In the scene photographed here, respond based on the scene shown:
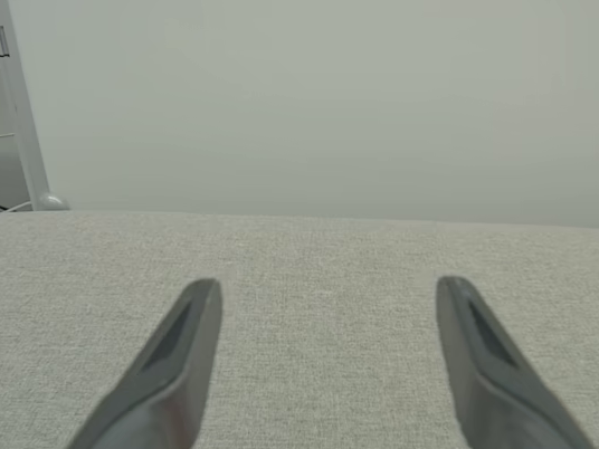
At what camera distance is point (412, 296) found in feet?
1.164

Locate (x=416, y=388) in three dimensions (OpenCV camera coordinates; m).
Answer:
(0.062, 0.087, 0.284)

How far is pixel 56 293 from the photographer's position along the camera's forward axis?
352 mm

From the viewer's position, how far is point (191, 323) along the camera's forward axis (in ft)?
0.290

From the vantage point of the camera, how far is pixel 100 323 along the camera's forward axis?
0.325 metres

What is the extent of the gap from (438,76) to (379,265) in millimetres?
323

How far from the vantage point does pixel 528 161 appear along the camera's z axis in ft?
2.213

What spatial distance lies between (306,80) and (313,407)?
1.470 ft

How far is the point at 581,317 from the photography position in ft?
1.123

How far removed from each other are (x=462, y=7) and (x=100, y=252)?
44.8cm

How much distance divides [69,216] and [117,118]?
0.787 feet

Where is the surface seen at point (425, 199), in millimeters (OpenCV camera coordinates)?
(163, -33, 709)

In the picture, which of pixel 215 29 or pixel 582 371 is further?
pixel 215 29

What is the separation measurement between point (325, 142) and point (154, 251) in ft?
1.084

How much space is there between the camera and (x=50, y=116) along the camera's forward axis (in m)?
0.678

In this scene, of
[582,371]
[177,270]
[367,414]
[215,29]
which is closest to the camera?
[367,414]

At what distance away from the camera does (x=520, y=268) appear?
395 mm

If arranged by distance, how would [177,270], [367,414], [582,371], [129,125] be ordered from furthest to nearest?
[129,125]
[177,270]
[582,371]
[367,414]

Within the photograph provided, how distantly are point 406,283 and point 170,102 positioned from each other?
412mm

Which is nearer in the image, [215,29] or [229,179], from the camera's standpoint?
[215,29]

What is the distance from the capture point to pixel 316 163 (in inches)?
27.16

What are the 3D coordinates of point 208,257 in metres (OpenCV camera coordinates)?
(-0.066, 0.024, 0.395)

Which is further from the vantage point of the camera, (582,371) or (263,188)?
(263,188)
